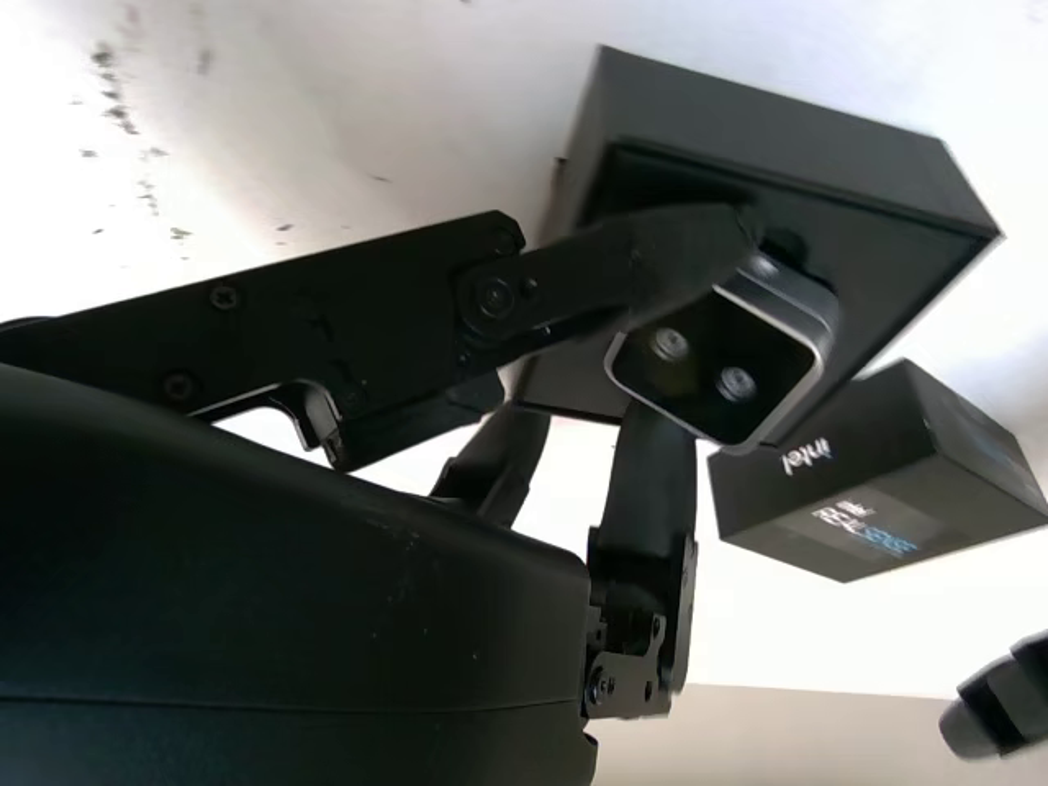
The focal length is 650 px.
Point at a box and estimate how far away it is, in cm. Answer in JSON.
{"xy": [896, 475], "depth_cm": 20.8}
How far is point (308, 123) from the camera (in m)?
0.151
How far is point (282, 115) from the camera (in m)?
0.149
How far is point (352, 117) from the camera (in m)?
0.149
